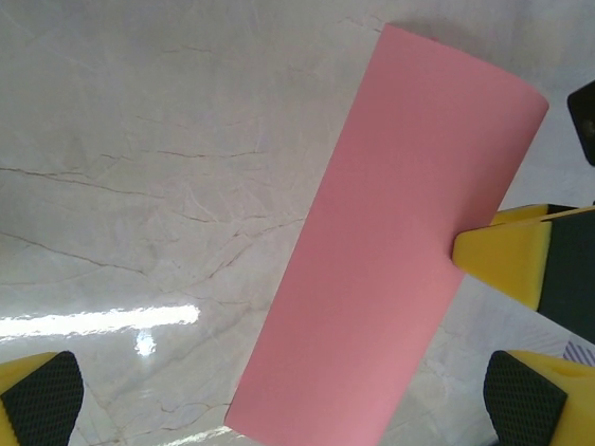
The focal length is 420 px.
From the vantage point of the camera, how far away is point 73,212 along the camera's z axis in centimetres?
12.0

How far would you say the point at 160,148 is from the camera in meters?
0.132

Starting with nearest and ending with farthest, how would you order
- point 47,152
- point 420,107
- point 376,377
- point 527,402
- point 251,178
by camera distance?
1. point 527,402
2. point 47,152
3. point 251,178
4. point 420,107
5. point 376,377

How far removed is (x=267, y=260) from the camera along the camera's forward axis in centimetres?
17.8

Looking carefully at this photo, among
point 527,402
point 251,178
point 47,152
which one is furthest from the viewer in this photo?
point 251,178

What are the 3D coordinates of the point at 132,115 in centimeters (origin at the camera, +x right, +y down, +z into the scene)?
(-5.0, -3.3, 12.3)

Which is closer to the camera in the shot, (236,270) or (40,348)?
(40,348)

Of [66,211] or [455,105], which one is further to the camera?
[455,105]

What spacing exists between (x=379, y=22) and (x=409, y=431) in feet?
0.990

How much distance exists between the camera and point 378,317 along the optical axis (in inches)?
8.21

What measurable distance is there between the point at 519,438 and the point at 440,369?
0.278m

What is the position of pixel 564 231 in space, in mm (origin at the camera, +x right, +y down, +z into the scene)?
(101, 3, 161)

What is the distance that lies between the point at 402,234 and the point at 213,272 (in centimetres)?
9.3

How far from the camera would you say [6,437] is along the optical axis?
0.224 ft

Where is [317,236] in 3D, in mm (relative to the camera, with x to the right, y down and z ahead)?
(9, 6, 190)

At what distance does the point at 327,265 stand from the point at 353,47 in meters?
0.097

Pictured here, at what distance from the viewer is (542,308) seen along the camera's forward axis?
0.163m

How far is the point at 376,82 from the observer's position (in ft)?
0.615

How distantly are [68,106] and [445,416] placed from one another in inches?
15.40

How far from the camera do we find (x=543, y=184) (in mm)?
377

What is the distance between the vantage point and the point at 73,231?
0.121 metres

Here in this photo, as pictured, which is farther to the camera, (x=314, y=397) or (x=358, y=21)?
(x=314, y=397)

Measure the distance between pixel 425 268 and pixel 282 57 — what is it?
0.402ft
